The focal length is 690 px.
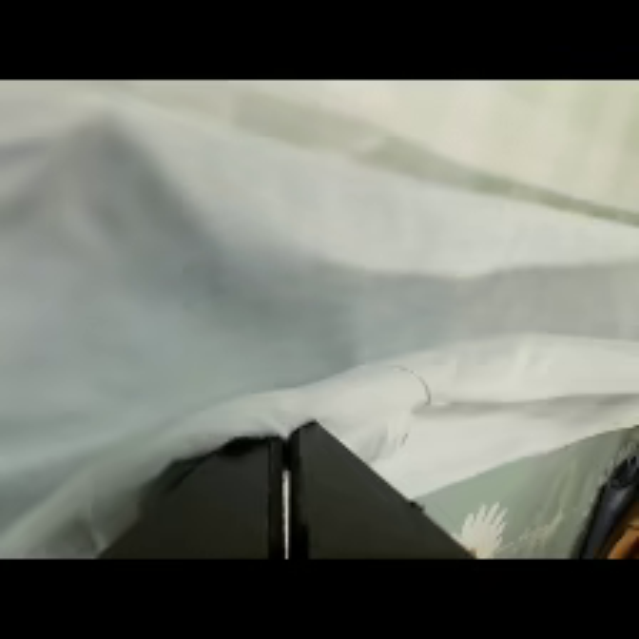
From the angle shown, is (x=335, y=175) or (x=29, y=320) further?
(x=335, y=175)

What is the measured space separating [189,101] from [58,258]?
66 millimetres

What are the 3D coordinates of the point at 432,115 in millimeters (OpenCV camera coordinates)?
(60, -96, 304)

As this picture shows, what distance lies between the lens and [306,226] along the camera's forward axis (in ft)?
0.91

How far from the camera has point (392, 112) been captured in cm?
28.9

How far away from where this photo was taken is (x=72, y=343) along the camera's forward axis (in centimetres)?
22.8

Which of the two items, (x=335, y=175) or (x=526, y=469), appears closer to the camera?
(x=335, y=175)

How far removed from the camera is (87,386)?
23.7 cm

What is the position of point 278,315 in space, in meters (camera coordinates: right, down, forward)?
(-0.008, -0.006, 0.287)

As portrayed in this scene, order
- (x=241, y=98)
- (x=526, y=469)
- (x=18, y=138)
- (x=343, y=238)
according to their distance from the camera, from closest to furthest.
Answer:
(x=18, y=138) < (x=241, y=98) < (x=343, y=238) < (x=526, y=469)

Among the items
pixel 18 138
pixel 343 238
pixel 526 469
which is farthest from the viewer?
pixel 526 469

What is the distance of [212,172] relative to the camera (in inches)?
9.37

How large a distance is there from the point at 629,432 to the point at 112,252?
0.60 metres

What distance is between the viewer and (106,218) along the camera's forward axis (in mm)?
221

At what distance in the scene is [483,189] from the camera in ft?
1.15

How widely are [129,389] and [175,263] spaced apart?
4.9cm

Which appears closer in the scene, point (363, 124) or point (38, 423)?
point (38, 423)

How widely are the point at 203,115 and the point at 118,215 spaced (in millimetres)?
44

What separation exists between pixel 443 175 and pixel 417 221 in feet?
0.08

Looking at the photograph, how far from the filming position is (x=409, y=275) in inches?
13.26

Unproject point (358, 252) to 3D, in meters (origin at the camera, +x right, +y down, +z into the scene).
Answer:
(0.027, -0.035, 0.305)

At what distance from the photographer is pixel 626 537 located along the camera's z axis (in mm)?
749

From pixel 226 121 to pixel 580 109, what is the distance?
9.65 inches
